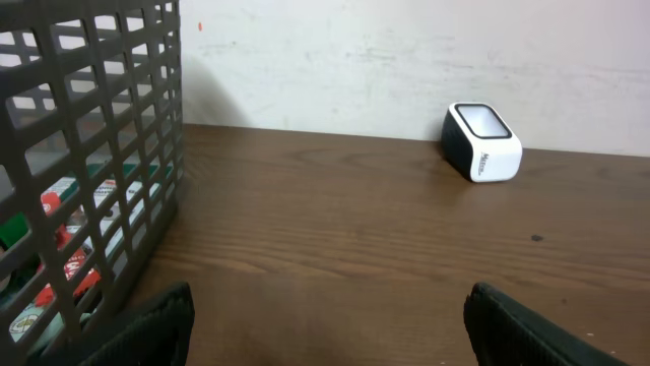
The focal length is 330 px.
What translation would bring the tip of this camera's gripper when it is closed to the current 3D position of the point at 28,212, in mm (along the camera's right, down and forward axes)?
(-135, -20, 54)

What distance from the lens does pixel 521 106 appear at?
1.914 feet

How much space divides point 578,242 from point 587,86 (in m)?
0.333

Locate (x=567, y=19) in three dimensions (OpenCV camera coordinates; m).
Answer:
(0.380, -0.258, 0.516)

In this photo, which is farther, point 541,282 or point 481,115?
point 481,115

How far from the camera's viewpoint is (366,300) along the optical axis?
29.9 centimetres

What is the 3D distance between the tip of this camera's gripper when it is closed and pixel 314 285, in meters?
0.224

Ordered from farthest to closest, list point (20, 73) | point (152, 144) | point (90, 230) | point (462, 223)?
point (462, 223), point (152, 144), point (90, 230), point (20, 73)

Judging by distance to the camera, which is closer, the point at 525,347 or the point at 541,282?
the point at 525,347

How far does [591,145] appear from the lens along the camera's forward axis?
62.1cm

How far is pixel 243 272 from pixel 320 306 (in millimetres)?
82

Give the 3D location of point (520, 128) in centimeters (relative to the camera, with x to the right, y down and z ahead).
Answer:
(35.8, -10.1, 60.6)

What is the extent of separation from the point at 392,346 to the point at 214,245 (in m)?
0.200

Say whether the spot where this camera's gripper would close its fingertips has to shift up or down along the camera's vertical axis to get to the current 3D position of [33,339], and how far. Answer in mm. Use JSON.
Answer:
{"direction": "down", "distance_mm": 45}

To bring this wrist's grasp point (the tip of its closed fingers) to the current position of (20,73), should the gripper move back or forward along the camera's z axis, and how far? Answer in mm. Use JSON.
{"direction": "forward", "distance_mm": 42}

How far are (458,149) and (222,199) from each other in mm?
357

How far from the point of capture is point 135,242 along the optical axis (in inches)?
11.42

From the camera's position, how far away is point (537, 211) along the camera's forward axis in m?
0.437

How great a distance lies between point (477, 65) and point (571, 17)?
0.150 m

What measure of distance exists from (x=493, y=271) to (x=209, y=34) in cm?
53.5

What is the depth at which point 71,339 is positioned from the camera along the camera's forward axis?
7.77 inches

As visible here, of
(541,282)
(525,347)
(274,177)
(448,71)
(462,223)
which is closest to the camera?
(525,347)

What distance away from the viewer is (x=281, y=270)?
322mm

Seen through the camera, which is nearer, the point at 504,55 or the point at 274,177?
the point at 274,177

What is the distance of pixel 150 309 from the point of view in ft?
0.258

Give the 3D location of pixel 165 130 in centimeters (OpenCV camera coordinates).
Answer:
(-15.8, -5.2, 32.1)

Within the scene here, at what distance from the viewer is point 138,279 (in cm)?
30.1
